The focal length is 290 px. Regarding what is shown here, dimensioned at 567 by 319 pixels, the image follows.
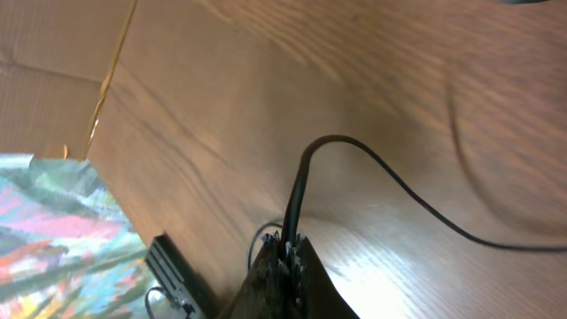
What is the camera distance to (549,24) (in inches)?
9.48

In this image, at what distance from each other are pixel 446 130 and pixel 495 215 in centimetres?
8.9

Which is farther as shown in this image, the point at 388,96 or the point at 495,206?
the point at 388,96

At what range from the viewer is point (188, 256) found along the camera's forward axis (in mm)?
497

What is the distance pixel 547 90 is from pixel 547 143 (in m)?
0.045

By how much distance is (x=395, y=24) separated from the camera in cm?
30.9

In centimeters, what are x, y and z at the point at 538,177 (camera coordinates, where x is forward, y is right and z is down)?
(24.4, 22.0, 1.7)

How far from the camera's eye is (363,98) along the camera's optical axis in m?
0.328

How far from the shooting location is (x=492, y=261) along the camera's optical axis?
10.26 inches

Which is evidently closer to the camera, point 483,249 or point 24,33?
point 483,249

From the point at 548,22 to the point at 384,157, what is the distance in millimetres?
176

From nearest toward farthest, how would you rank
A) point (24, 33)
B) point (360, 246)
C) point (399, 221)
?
1. point (399, 221)
2. point (360, 246)
3. point (24, 33)

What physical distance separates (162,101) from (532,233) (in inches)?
21.89

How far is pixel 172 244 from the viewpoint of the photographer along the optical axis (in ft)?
1.709

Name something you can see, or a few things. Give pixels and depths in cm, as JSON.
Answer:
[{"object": "cardboard sheet", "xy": [53, 53], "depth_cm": 56.2}, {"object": "colourful patterned sheet", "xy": [53, 239], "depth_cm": 83.2}]

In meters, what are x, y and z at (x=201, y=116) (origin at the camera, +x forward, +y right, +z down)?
(0.479, -0.132, -0.070)

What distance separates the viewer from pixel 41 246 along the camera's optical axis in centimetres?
81.4

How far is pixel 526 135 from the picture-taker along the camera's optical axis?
248mm
